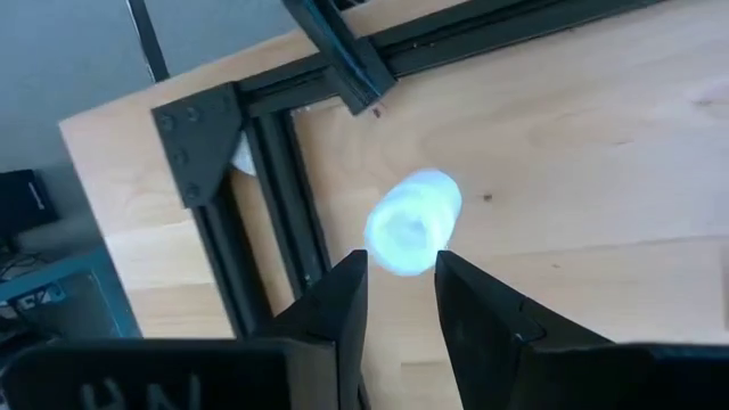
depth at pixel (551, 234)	0.183 meters
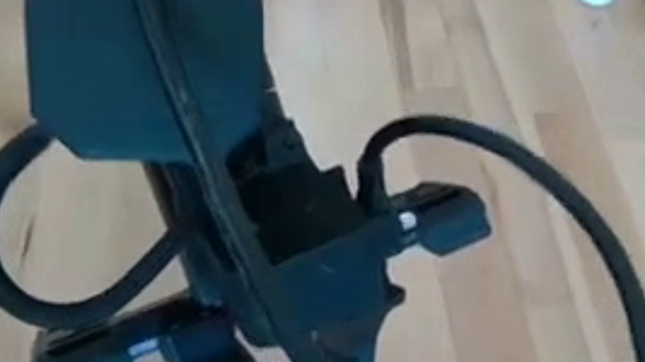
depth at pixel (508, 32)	0.620 meters
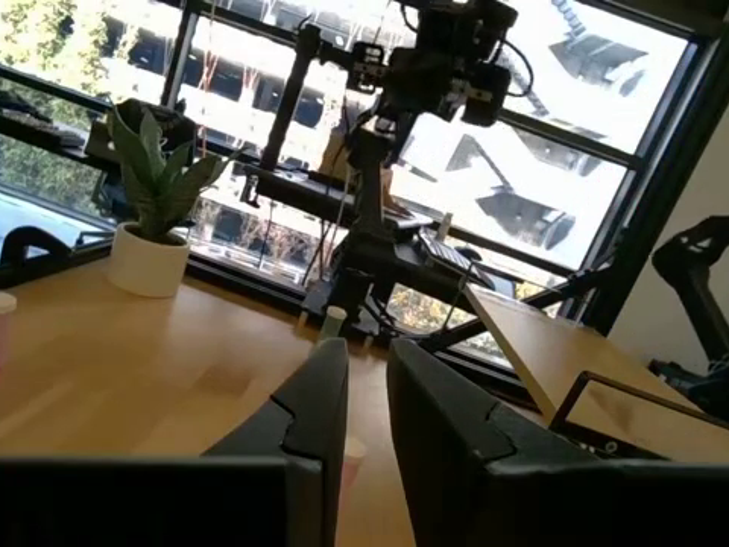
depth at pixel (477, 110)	0.540 meters
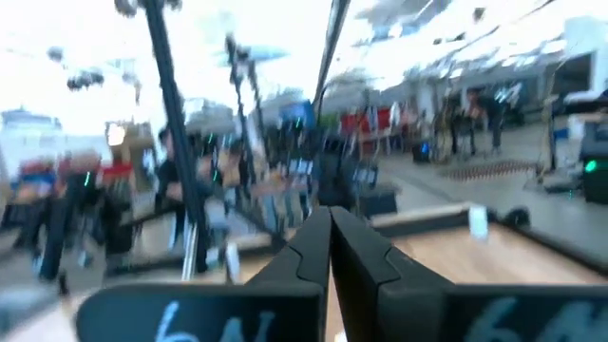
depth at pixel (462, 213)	0.804 meters
